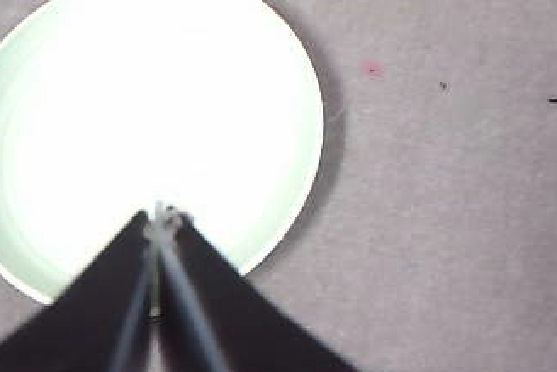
> Looking at the image, does the green plate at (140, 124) sit to the right of the end effector?
1. Yes
2. No
2.
> How far must the jaws travel forward to reach the level of the green plate?
1. 502 millimetres
2. 906 millimetres
3. 154 millimetres
4. 278 millimetres
4.
